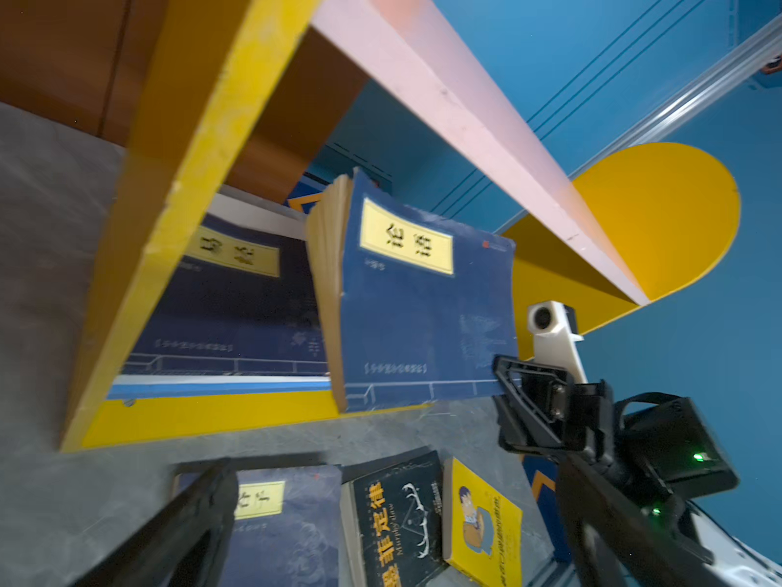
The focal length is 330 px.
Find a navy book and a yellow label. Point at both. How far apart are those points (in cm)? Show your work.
Navy book: pixel (412, 276), depth ≈ 22.8 cm
Yellow label: pixel (399, 239), depth ≈ 22.5 cm
Gap in the image plane ≈ 2.5 cm
Depth gap = 22.8 − 22.5 = 0.3 cm
Straight-line distance = √(gap in the image plane² + depth gap²) = √(2.5² + 0.3²) = 2.5 cm
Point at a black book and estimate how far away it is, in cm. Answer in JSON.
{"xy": [389, 506], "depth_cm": 46.5}
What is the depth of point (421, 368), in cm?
21.2
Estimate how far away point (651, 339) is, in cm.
70.9
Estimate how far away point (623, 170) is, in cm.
46.6
